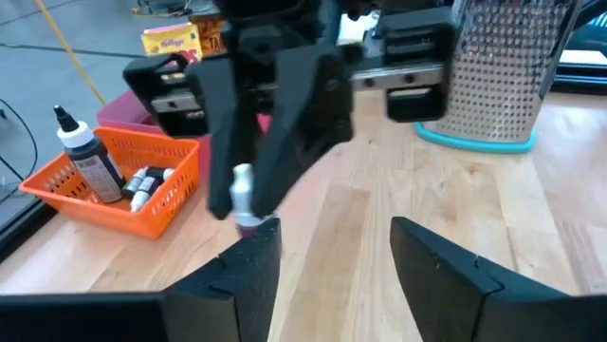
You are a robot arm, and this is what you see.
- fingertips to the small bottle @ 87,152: 314 mm
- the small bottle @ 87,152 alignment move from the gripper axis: left 236 mm, down 31 mm
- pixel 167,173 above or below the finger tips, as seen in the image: above
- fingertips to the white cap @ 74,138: 314 mm
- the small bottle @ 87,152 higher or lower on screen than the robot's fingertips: higher
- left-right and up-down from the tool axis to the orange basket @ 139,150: left 218 mm, down 47 mm
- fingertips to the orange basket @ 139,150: 351 mm
